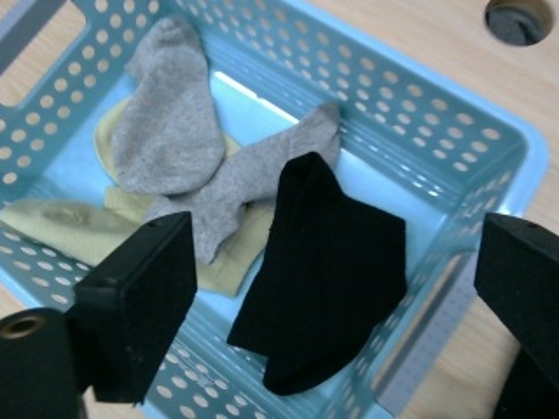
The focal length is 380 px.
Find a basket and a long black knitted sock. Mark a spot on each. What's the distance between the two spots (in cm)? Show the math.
Basket: at (444, 159), depth ≈ 23.9 cm
Long black knitted sock: at (327, 288), depth ≈ 22.2 cm
Gap across the image ≈ 10.8 cm
Depth gap = 23.9 - 22.2 = 1.7 cm
Distance = √(gap across the image² + depth gap²) = √(10.8² + 1.7²) = 10.9 cm
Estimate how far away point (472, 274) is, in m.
0.165
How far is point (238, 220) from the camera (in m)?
0.238
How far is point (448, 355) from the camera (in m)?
0.236
